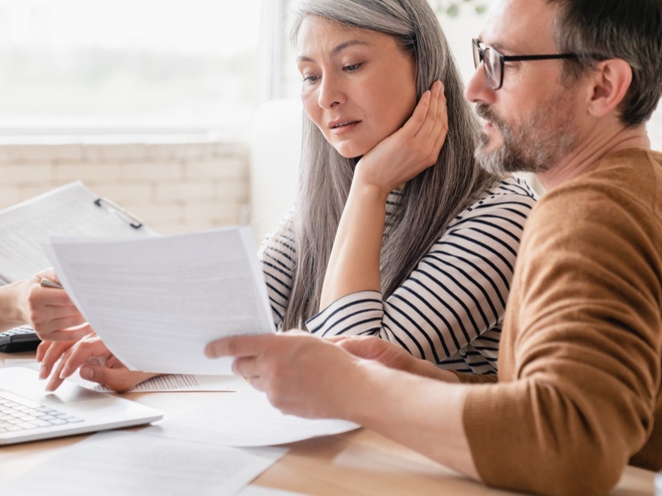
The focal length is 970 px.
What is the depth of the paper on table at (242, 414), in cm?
129.9
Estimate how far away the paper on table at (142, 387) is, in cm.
153.8
